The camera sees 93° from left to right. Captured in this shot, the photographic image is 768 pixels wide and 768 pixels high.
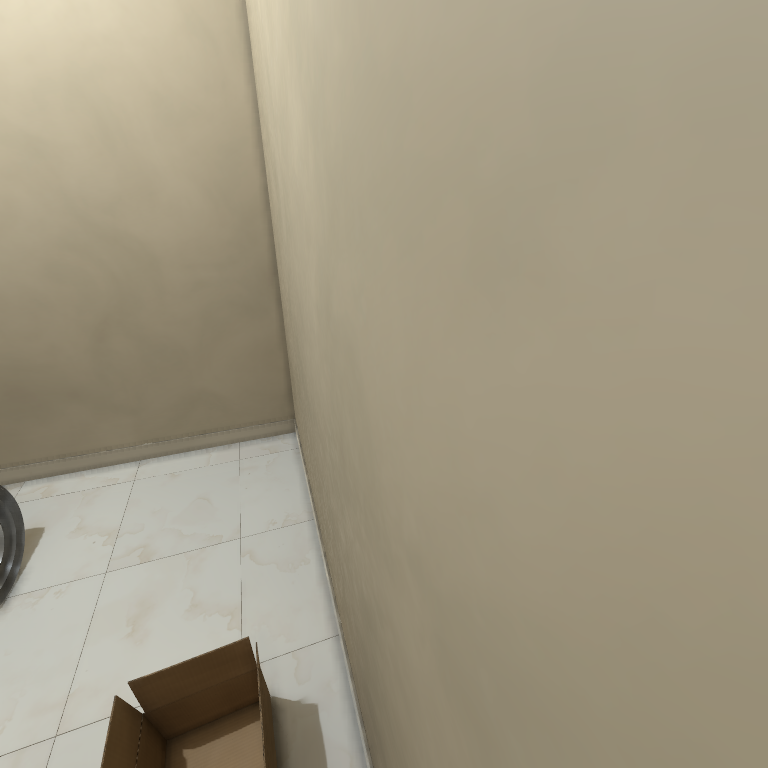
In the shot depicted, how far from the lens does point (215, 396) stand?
189.0 centimetres

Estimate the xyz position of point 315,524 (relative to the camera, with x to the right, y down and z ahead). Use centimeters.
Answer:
(-31.0, 63.6, 162.8)

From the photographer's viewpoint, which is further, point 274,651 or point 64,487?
point 64,487

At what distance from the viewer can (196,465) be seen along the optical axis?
1.915 m

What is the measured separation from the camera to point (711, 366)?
90mm

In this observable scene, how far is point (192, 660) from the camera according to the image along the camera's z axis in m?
0.895

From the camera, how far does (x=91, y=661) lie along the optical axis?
3.847ft

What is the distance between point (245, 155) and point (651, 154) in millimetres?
1672

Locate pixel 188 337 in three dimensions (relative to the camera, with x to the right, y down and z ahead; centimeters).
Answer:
(-92.0, -21.9, 169.1)

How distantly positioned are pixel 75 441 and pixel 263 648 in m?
1.383

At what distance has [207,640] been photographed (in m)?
1.235

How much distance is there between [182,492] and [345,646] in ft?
3.621

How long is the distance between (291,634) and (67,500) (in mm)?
1292

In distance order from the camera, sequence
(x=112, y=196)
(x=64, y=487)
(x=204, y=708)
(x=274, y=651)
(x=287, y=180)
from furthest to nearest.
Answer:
(x=64, y=487) > (x=112, y=196) > (x=274, y=651) > (x=204, y=708) > (x=287, y=180)

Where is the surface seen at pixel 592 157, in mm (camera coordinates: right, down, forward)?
(65, -70, 112)

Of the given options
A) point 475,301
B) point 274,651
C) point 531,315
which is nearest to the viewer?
point 531,315

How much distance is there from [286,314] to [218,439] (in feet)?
3.040

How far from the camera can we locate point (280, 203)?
1080mm

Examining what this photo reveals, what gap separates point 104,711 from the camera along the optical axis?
3.512 ft

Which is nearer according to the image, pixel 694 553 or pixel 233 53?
pixel 694 553

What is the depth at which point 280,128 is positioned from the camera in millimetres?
821

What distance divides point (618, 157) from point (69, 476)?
8.029 ft

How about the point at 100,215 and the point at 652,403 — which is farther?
the point at 100,215
